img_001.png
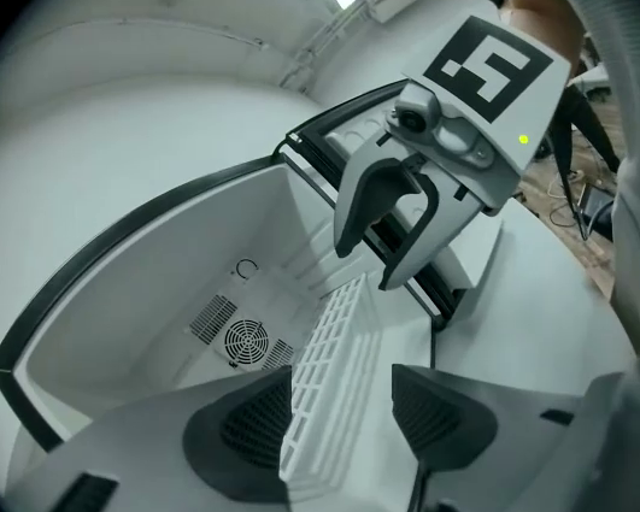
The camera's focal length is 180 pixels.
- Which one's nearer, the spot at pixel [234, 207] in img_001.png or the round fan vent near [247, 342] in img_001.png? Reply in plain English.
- the spot at pixel [234, 207] in img_001.png
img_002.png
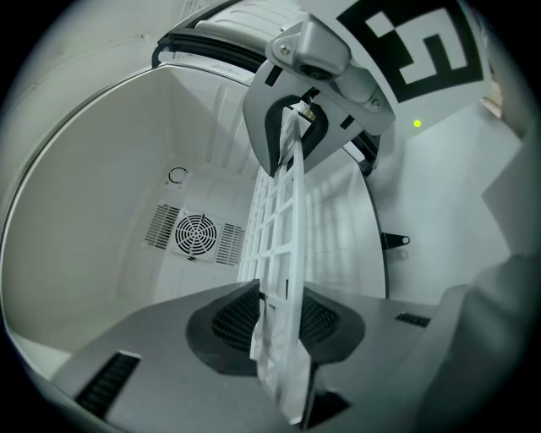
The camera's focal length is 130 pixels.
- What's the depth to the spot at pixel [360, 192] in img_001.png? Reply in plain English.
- Roughly 5.6 inches.
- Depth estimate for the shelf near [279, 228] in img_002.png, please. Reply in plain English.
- 4.7 inches.
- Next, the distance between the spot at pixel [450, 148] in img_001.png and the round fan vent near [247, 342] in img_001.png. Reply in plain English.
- It comes to 15.0 inches.
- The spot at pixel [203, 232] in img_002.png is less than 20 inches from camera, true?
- Yes
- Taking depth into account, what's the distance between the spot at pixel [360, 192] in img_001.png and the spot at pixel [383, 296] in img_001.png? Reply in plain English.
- About 10.6 inches apart.
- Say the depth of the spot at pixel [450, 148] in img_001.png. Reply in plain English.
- 3.3 inches, roughly.
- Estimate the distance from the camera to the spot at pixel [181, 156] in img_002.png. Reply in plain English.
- Roughly 10.2 inches from the viewpoint.
